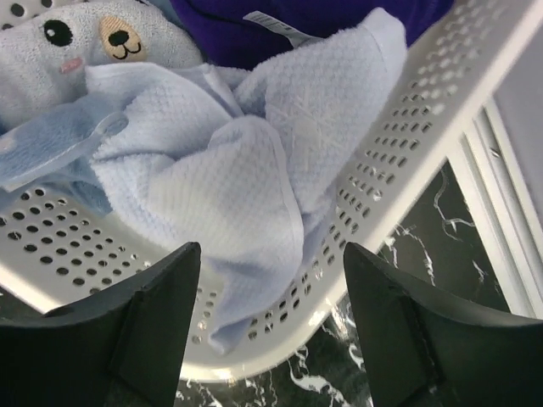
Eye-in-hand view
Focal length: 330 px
The white basket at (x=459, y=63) or the light blue bear-face towel at (x=221, y=169): which one is nearer the fingertips?
=> light blue bear-face towel
How far left/right must the TCP travel to sit in line with the deep purple towel at (x=234, y=41) in mm? Count right as positive.
=> -22
The deep purple towel at (x=234, y=41): how far in front of the fingers, along the direction the hand points in mm?
=> 122
The small white label at (x=297, y=37) — left of the gripper or not? Yes or no?
=> No
How far forward along the gripper's pointing direction does the small white label at (x=297, y=37) sit relative to the gripper's fingertips in mm?
=> 116
